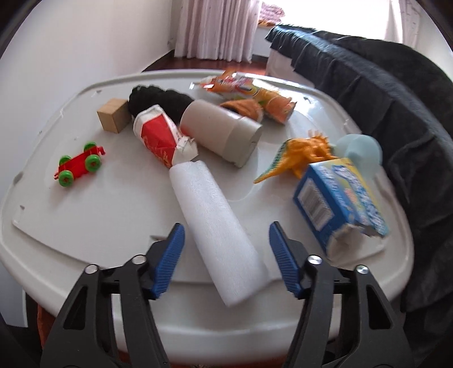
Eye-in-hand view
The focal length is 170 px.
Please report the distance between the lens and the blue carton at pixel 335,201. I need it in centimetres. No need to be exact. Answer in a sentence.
Seen from the camera, the blue carton at pixel 335,201 lies at a depth of 11 centimetres.
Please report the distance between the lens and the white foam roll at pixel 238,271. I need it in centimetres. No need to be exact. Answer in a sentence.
Seen from the camera, the white foam roll at pixel 238,271 lies at a depth of 10 centimetres.
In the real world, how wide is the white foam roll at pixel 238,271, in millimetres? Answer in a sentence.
The width across the white foam roll at pixel 238,271 works out to 34 millimetres.
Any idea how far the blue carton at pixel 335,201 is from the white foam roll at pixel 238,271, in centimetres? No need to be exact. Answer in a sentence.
The straight-line distance between the blue carton at pixel 335,201 and the white foam roll at pixel 238,271 is 8 centimetres.
